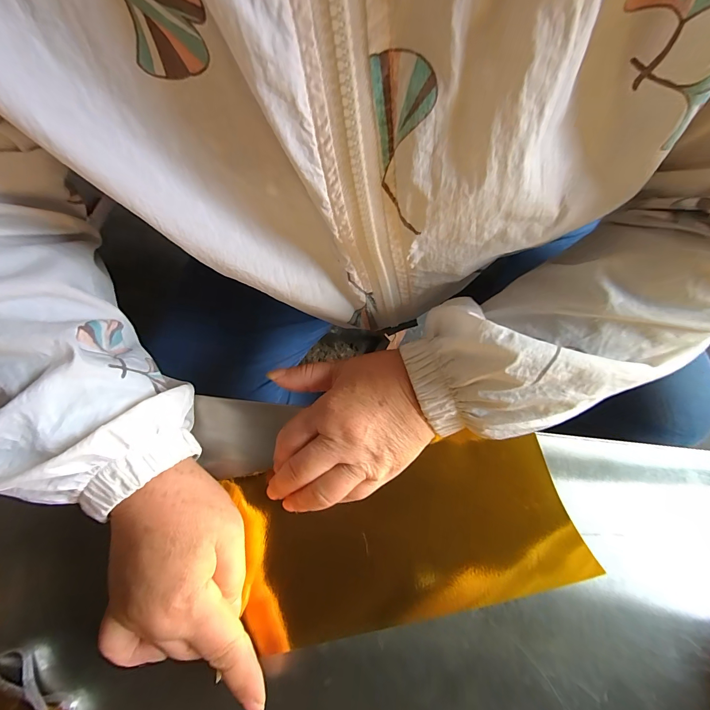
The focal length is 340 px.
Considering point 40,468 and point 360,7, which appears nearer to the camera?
point 360,7

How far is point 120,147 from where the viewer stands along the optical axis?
0.467 ft

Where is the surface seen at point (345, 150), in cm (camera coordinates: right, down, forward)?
(-0.4, -8.2, 13.7)

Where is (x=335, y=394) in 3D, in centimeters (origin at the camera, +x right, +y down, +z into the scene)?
(-1.2, 2.5, 21.4)

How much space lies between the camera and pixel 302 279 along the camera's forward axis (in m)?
0.211

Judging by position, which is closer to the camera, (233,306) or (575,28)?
(575,28)

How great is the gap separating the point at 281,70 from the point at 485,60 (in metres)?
0.066

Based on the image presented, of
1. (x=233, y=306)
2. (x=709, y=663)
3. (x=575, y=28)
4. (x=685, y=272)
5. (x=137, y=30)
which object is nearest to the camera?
(x=575, y=28)

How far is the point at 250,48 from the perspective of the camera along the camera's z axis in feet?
0.358

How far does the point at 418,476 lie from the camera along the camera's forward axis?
0.819 feet

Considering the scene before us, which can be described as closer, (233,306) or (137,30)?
(137,30)

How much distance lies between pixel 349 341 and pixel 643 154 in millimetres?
646

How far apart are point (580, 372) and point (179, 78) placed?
222 mm

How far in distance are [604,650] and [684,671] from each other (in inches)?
1.87

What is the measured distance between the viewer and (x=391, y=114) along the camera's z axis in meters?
0.126

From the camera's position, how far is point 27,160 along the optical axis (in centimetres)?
18.2

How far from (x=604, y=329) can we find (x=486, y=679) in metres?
0.218

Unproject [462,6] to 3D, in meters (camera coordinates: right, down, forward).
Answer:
(0.031, -0.101, 0.099)

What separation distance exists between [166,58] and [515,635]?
0.346 meters

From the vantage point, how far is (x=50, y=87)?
125mm

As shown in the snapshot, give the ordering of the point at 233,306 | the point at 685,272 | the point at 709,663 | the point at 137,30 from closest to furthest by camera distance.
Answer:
1. the point at 137,30
2. the point at 685,272
3. the point at 709,663
4. the point at 233,306

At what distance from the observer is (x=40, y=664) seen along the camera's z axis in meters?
0.210

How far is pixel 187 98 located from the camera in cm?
13.8
